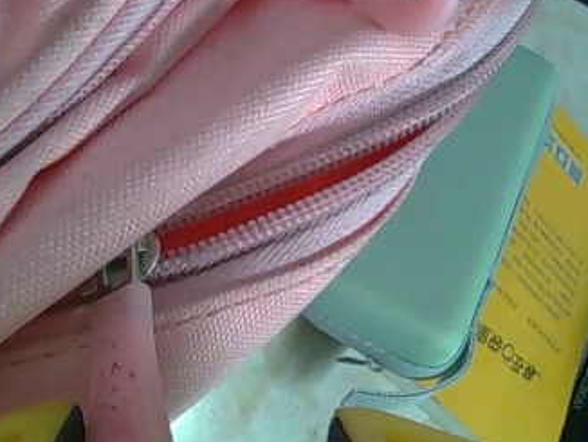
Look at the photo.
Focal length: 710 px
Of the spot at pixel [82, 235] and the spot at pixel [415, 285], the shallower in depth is the spot at pixel [82, 235].
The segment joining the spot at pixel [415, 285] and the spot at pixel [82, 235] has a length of 20.7 centimetres.
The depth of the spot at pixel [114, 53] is 10.6 centimetres.
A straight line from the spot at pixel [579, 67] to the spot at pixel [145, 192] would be 46.4 centimetres long.
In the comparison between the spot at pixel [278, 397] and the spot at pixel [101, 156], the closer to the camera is the spot at pixel [101, 156].
